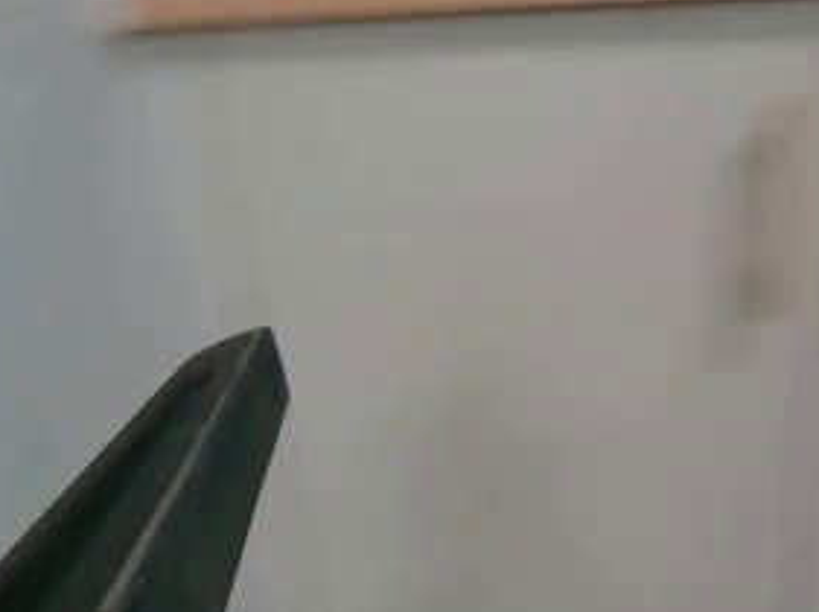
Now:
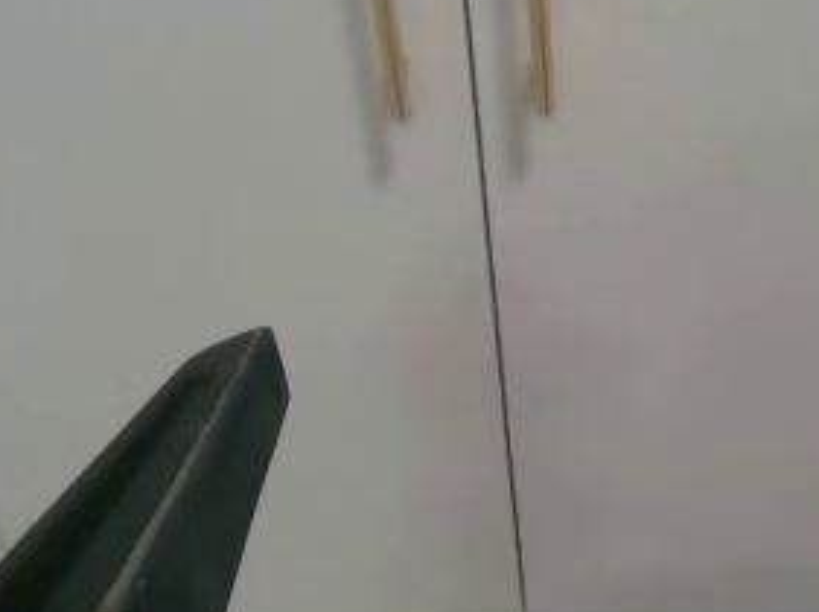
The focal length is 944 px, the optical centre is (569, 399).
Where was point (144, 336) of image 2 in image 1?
[501, 491]
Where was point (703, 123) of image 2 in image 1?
out of view
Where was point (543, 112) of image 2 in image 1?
out of view
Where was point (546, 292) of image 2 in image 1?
out of view
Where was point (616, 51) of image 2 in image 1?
out of view
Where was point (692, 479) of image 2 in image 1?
out of view
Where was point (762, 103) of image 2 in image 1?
out of view
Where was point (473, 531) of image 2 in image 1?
out of view
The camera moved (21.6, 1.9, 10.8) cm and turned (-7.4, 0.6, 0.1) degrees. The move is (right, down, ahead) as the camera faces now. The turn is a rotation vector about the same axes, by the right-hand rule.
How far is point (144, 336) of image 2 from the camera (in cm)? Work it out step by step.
Same point in image 1: (501, 491)
Lens distortion: small
Corrected for the turn = (501, 491) rotated by (7.4, -0.6, -0.1) degrees = (491, 369)
Parallax in x = 491 - 144 = 347 px
Pixels from centre = 491 - 569 = -78 px
Depth = (focal length * move right - pixels from centre * move ahead) / parallax = (944 * 21.6 - (-78) * 10.8) / 347 = (20390.4 - (-842.4)) / 347 = 21232.8 / 347 = 61.2 cm
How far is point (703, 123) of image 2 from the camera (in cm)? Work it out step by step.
Same point in image 1: out of view, so can't triangulate
Depth ≈ 54.7 cm
